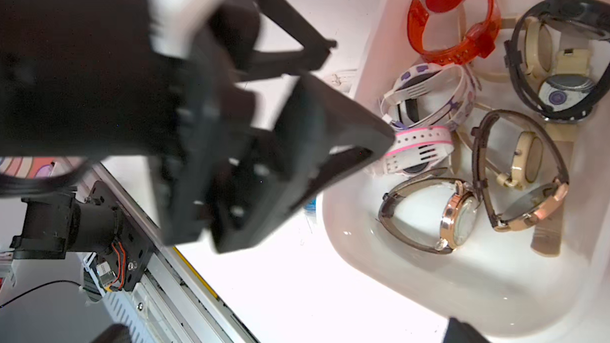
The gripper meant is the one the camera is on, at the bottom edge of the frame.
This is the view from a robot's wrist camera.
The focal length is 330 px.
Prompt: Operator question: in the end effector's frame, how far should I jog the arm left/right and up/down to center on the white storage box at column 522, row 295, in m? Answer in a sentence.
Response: The alignment correction needed for the white storage box at column 522, row 295 in the gripper's frame is 0.151 metres right and 0.091 metres down.

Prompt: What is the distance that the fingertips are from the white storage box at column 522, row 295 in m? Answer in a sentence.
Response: The fingertips are 0.201 metres from the white storage box at column 522, row 295.

